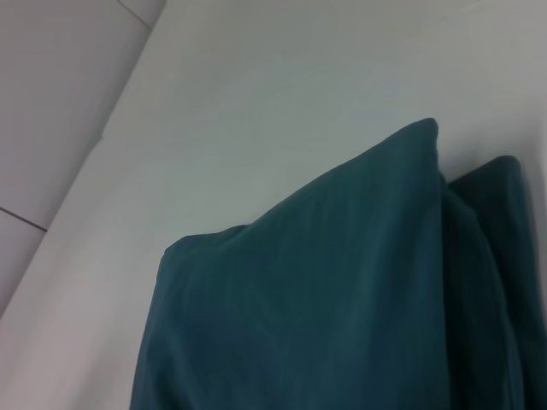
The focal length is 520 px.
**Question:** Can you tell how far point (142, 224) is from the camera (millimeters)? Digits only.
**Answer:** 545

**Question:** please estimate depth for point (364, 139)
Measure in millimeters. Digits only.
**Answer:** 362

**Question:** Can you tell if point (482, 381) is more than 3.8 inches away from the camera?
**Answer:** Yes.

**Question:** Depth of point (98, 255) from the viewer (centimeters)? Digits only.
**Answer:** 58.5

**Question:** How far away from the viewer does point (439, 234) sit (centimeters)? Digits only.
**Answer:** 23.4

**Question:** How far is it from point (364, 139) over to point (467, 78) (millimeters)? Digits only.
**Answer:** 76

